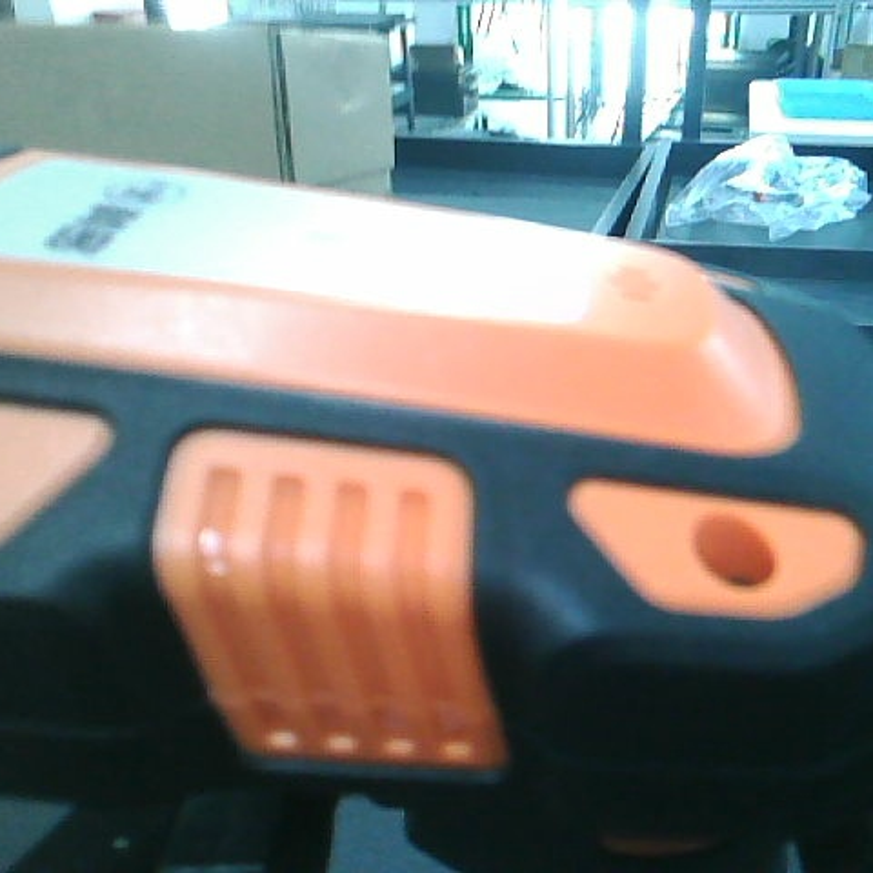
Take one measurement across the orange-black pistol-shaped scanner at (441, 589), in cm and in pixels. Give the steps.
True size ≈ 5.2 cm
Endpoints: (426, 795), (469, 217)
Size in pixels = √((469 − 426)² + (795 − 217)²) = 580 px
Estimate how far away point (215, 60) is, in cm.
80.4
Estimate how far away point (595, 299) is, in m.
0.075
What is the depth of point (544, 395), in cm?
6.5
